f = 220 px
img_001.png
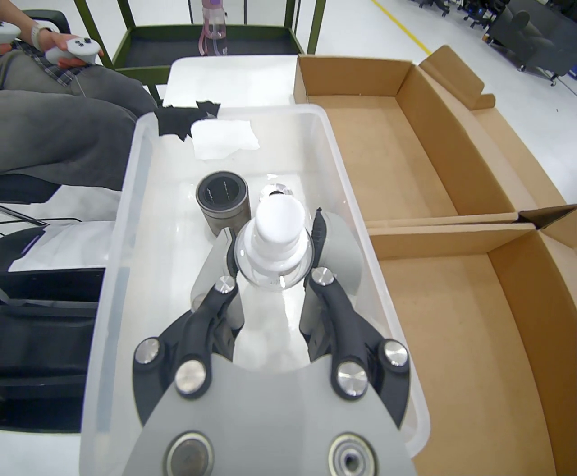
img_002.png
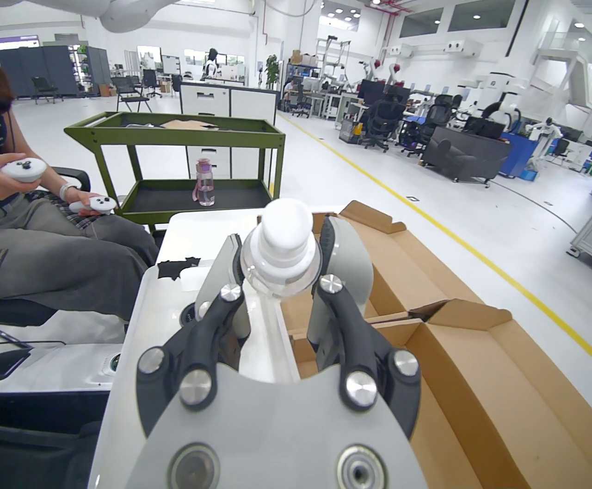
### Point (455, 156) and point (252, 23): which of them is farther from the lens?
Point (252, 23) is more distant.

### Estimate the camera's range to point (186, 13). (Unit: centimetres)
It's about 538.9 centimetres away.

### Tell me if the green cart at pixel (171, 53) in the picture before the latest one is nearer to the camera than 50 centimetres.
Nope.

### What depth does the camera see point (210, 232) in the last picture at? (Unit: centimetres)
It's 60.2 centimetres away.

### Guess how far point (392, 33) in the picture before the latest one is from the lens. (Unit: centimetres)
Around 210.0 centimetres.

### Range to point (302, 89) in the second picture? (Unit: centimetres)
About 573.3 centimetres from the camera.

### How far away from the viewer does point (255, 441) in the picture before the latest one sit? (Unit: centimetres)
Point (255, 441) in the picture before the latest one sits about 4.6 centimetres away.

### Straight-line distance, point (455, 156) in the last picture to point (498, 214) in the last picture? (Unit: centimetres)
The distance is about 110.1 centimetres.

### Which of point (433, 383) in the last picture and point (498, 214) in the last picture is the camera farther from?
Point (498, 214) in the last picture, by depth.

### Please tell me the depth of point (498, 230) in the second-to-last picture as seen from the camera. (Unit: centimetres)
Estimated at 21.1 centimetres.

